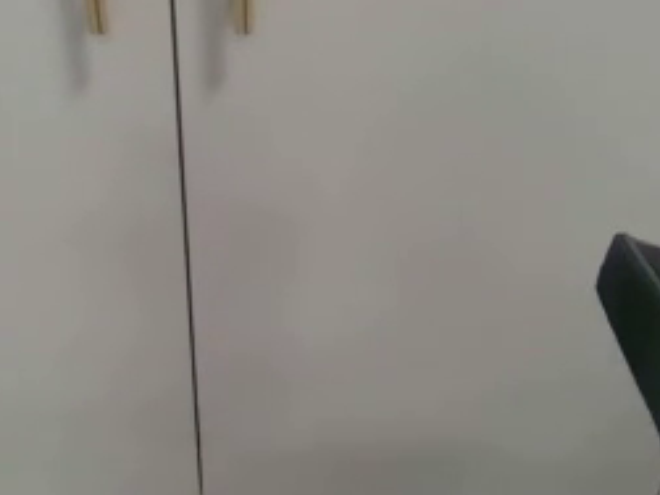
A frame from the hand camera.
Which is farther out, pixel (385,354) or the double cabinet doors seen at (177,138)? pixel (385,354)
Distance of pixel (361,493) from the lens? approximately 749 mm
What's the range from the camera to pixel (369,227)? approximately 590 mm
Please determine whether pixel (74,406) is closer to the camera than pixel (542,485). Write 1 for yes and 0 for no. 1
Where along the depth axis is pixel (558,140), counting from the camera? approximately 567 mm
